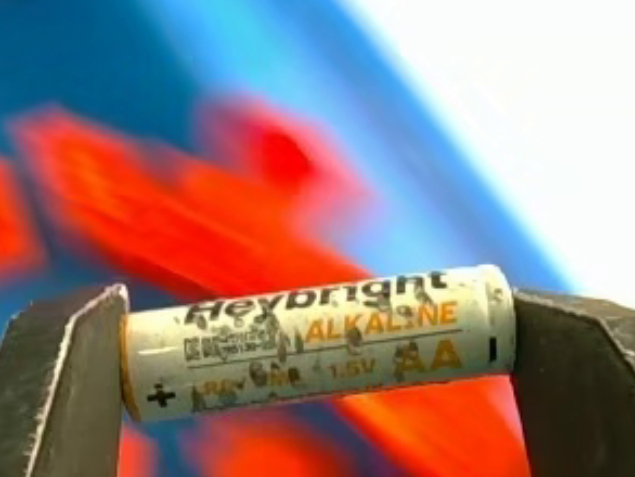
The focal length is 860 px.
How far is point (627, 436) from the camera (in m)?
0.07
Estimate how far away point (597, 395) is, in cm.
8.1
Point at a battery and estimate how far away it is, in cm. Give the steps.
Pixel: (315, 343)
Edges: (310, 287), (325, 394)
Span in pixels = sqrt((325 - 310)**2 + (394 - 287)**2) = 108 px
Physical span ~ 1.3 cm
Depth = focal length * physical span / span in pixels = 860 * 1.3 / 108 = 10.4 cm
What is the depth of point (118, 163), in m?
0.22
